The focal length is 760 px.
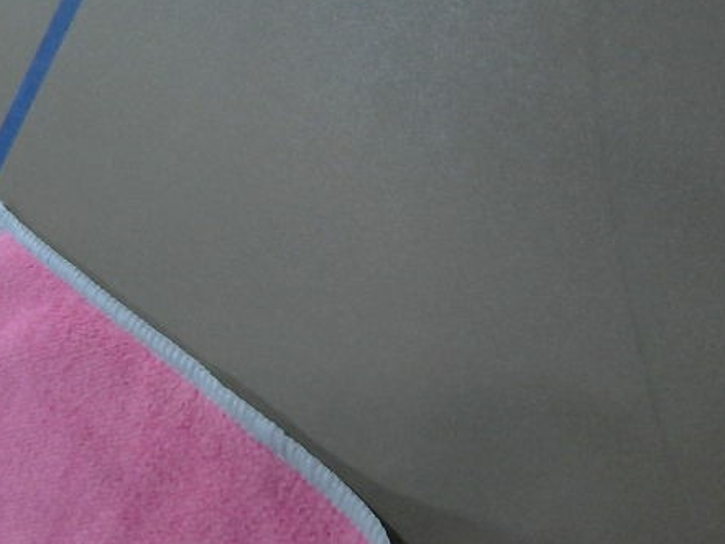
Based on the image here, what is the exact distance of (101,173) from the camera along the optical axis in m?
0.26

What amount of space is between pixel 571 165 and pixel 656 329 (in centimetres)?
4.4

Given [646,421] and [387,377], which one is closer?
[646,421]

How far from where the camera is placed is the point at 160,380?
230 mm

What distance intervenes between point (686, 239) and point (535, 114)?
0.05m

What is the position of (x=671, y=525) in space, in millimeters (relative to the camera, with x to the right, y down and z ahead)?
(67, 55, 166)

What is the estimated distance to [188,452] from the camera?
221 mm

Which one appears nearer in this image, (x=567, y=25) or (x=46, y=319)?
(x=567, y=25)

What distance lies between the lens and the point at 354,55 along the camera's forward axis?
219mm

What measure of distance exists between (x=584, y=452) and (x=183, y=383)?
11.7 cm

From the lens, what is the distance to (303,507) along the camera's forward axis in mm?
202

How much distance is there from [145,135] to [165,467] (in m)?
0.11

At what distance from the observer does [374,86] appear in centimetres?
21.5

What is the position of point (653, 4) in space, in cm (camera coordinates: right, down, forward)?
(6.8, -6.3, 18.4)

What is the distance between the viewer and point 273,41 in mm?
233

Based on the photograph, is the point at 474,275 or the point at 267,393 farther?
the point at 267,393

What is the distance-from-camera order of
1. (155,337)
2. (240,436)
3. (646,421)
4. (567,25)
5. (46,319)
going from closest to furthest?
(646,421)
(567,25)
(240,436)
(155,337)
(46,319)

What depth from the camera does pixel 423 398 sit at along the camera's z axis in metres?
0.20

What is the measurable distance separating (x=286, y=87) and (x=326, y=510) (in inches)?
4.83

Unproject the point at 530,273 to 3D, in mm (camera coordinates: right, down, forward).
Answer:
(41, 0, 188)

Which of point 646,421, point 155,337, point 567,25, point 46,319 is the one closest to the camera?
point 646,421

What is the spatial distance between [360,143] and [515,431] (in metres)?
0.09

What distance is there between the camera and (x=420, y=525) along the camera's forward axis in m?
0.19
